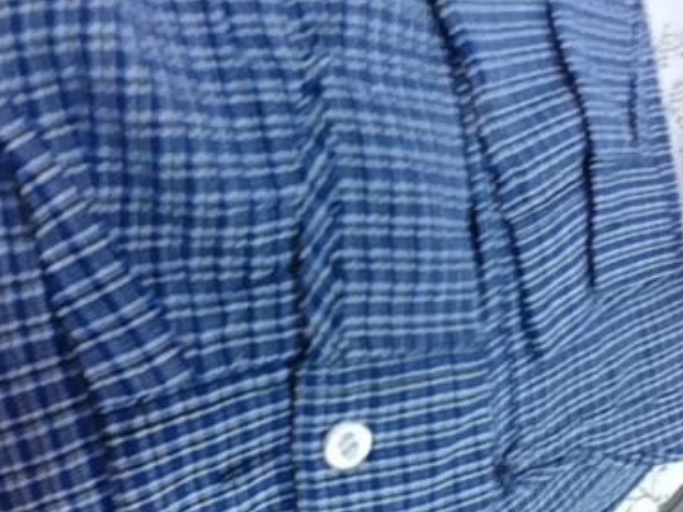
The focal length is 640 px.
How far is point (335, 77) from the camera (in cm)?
14.6
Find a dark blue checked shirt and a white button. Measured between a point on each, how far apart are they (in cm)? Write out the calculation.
Dark blue checked shirt: pixel (278, 172), depth ≈ 13.9 cm
White button: pixel (348, 442), depth ≈ 15.8 cm
Gap across the image ≈ 6.6 cm
Depth gap = 15.8 − 13.9 = 1.9 cm
Total distance = √(gap across the image² + depth gap²) = √(6.6² + 1.9²) = 6.9 cm
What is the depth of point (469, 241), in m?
0.185
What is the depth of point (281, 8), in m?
0.138
